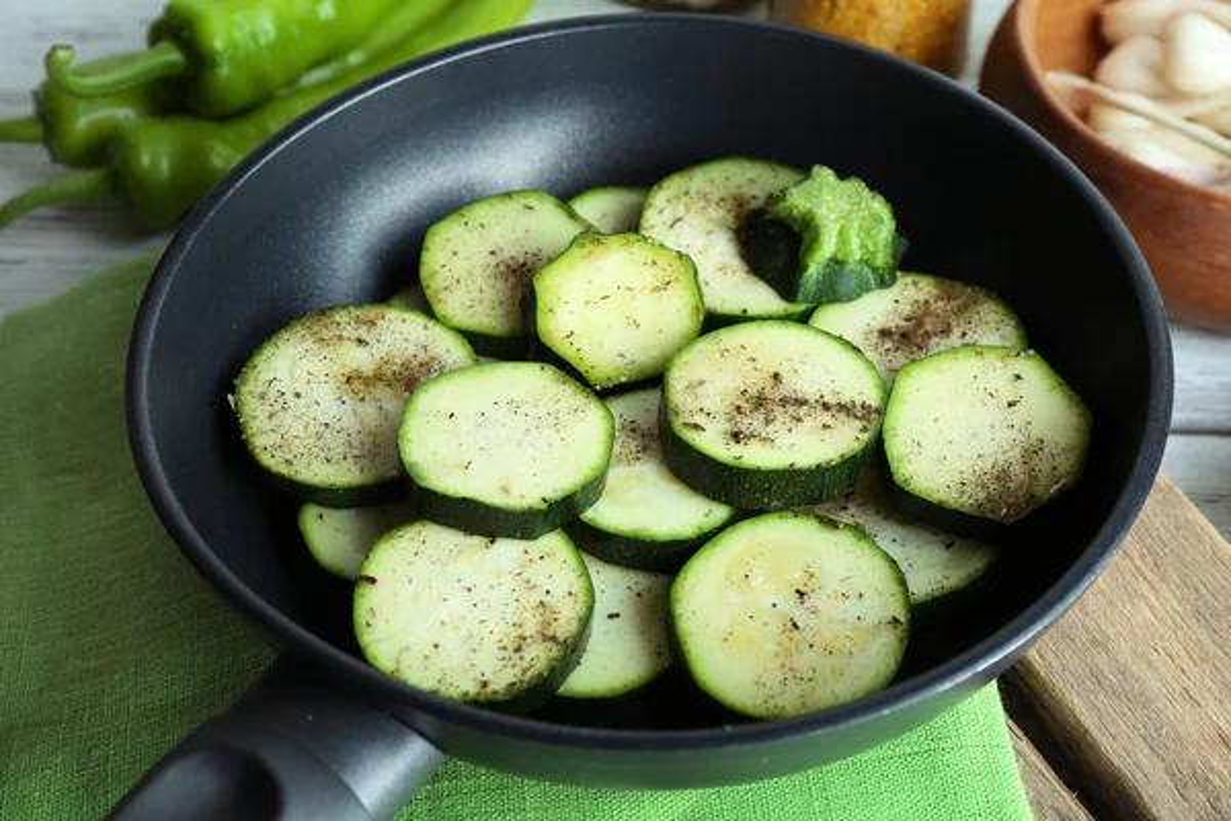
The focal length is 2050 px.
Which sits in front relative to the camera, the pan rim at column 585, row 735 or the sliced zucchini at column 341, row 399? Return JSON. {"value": "pan rim"}
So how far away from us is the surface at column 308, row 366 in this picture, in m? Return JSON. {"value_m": 0.513}
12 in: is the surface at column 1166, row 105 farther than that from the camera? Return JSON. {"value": true}
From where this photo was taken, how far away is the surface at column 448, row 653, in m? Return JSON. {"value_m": 0.450}
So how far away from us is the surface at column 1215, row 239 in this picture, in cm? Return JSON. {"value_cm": 58.5}
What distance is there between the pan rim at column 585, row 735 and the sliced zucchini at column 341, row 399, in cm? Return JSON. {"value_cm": 13.9}
